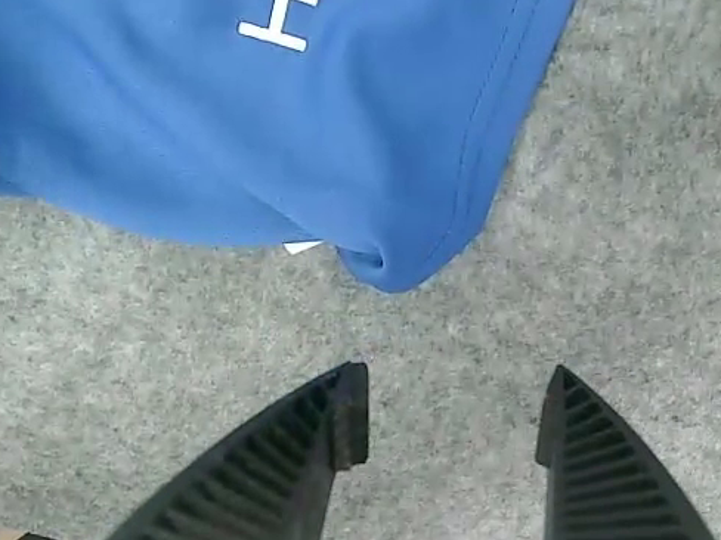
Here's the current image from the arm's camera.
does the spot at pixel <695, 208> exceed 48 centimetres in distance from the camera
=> No.
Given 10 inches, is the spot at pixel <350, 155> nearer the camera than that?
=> Yes.
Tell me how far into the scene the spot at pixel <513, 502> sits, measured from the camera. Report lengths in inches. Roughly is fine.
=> Around 10 inches.
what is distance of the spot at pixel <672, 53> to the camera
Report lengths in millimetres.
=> Around 206 millimetres.
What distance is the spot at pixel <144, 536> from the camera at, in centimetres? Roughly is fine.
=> Around 9 centimetres.
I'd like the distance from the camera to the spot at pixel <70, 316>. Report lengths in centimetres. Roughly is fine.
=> Around 24 centimetres.
